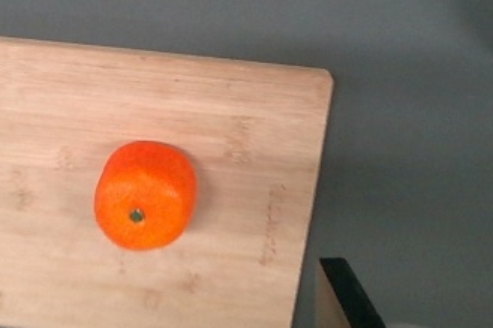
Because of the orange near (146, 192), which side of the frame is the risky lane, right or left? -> left
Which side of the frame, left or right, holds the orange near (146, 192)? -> left
